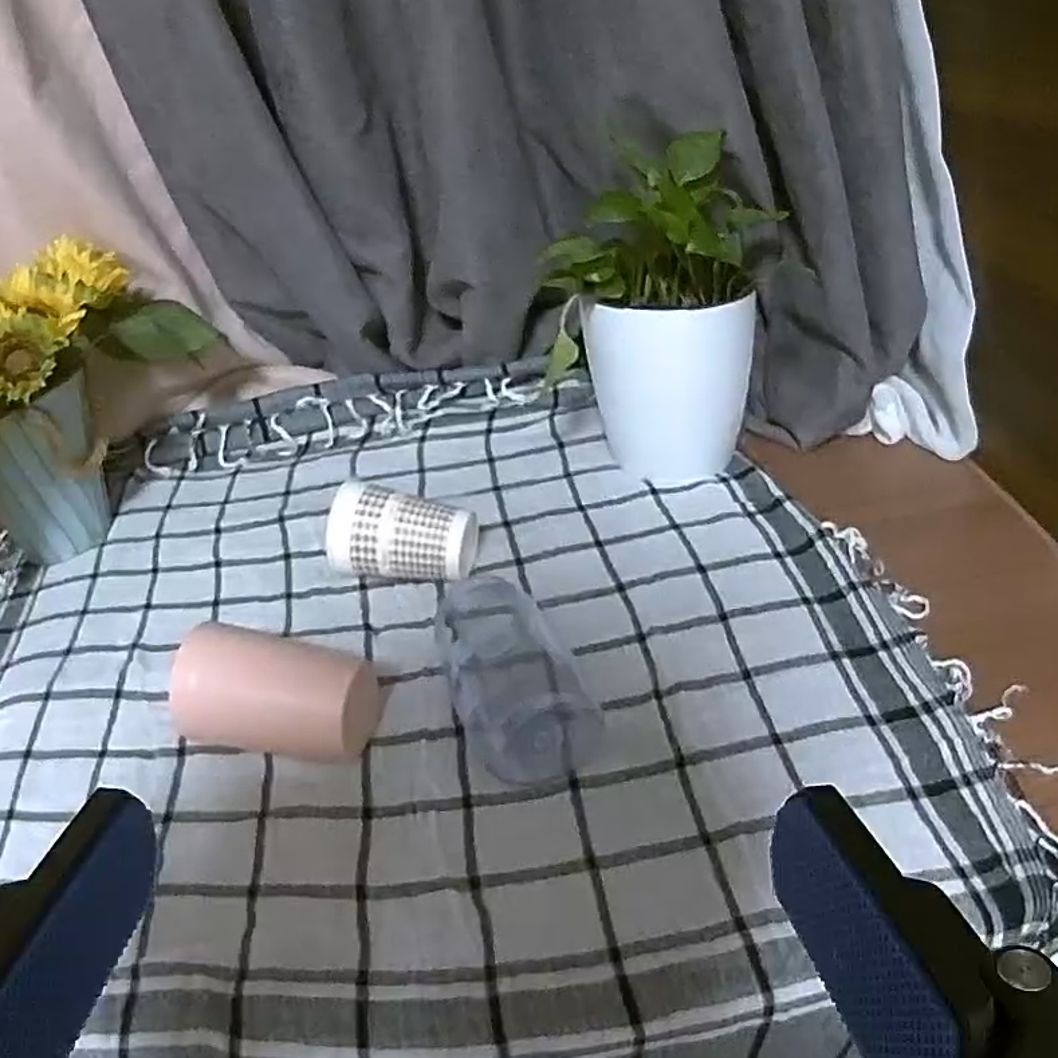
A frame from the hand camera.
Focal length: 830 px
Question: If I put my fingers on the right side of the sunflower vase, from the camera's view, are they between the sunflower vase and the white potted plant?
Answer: yes

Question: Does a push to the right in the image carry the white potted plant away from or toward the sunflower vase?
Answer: away from

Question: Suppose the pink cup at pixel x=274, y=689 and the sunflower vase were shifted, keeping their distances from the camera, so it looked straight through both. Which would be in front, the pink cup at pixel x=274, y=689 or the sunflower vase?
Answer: the pink cup

